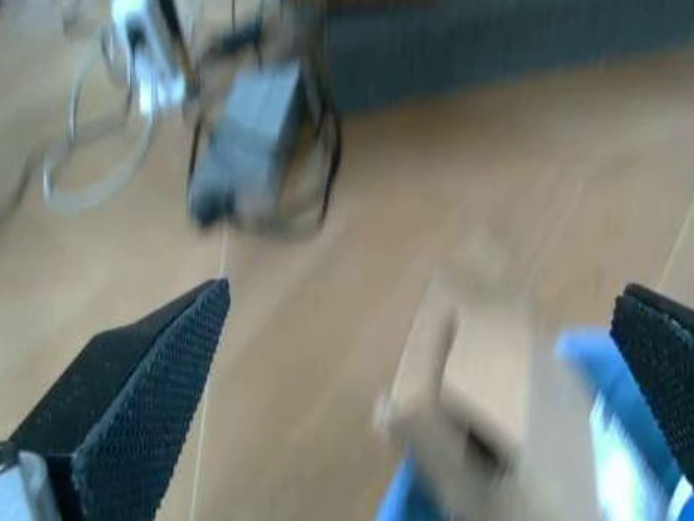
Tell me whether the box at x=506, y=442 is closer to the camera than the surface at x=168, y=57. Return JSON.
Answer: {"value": true}
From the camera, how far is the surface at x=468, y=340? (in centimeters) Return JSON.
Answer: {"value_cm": 20.5}
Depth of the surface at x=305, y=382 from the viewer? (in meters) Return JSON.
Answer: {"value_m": 0.554}
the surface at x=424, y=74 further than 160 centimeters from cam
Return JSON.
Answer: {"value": false}
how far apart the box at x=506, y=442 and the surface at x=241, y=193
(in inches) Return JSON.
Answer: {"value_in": 24.2}
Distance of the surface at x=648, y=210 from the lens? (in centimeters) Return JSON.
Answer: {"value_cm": 60.7}
